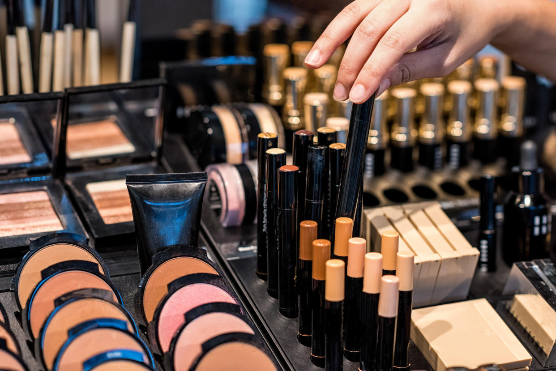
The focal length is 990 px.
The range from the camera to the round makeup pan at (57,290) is 70.5cm.
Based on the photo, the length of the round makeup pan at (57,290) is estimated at 6.3cm.
